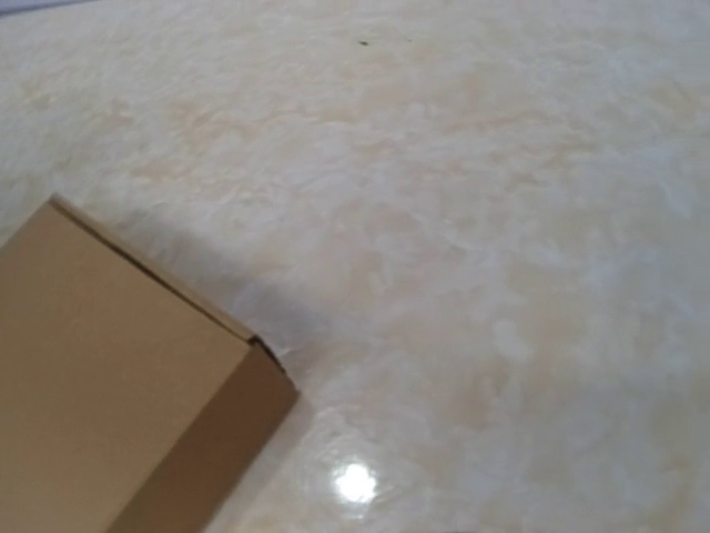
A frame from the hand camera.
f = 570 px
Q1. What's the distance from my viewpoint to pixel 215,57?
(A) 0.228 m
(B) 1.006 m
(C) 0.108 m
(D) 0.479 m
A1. D

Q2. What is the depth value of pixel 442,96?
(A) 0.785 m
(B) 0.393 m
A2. B

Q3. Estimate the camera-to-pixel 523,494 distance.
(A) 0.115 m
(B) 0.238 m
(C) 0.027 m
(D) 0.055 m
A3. B

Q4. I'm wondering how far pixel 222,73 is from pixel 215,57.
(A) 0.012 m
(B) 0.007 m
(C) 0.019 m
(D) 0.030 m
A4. D

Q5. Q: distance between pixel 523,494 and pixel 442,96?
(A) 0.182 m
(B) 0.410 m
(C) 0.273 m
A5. C

